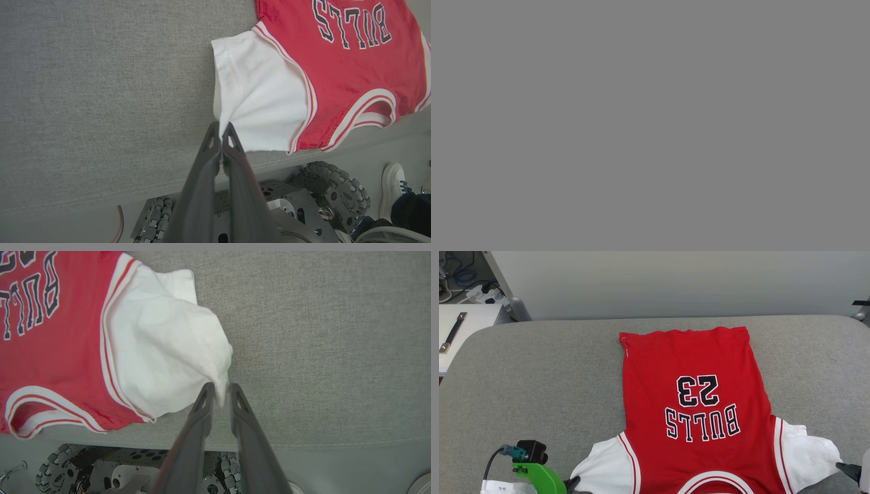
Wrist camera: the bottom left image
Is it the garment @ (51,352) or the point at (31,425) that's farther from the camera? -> The point at (31,425)
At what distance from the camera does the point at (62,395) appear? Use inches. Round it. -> 7 in
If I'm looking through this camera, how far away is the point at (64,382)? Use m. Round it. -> 0.17 m
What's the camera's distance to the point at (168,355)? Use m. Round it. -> 0.12 m
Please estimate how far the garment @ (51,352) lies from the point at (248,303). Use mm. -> 206 mm
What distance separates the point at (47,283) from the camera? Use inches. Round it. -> 6 in
